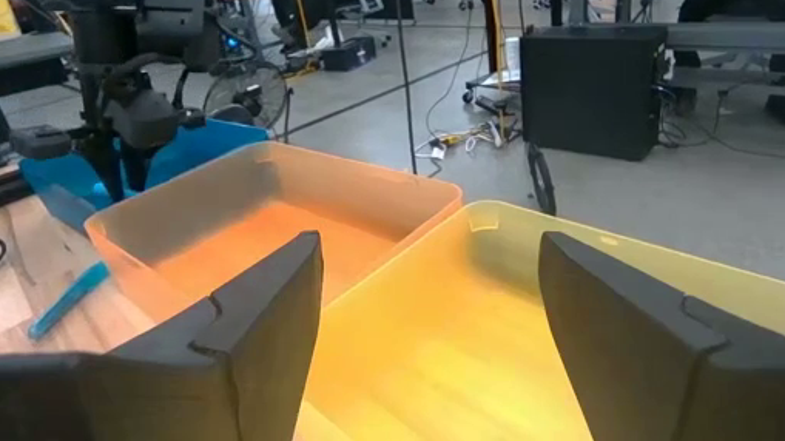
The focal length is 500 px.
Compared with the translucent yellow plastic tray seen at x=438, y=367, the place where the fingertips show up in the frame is higher.
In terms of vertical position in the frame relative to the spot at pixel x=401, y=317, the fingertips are further up.
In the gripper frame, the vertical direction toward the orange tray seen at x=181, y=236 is down.
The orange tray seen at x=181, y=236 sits 16 in from the gripper's fingertips.
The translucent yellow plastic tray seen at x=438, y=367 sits 8 in from the gripper's fingertips.
